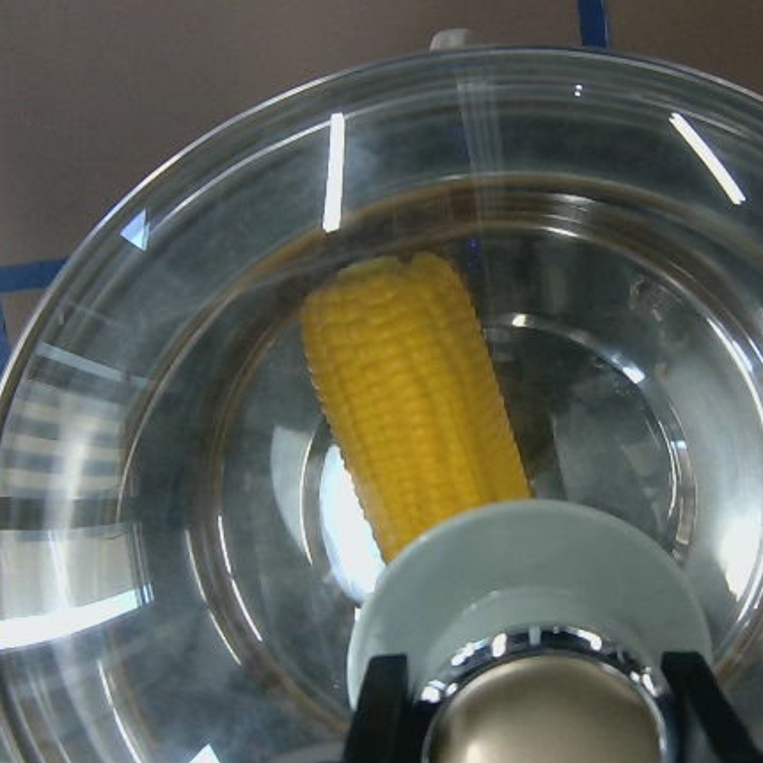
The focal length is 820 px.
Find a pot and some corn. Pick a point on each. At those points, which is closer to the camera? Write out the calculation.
Pot: at (749, 364), depth ≈ 24.6 cm
Corn: at (400, 361), depth ≈ 22.3 cm
Depths: 22.3 < 24.6
Closer to the camera: corn
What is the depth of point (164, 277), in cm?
19.0
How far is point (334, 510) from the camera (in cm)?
27.8
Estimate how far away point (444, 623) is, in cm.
16.0
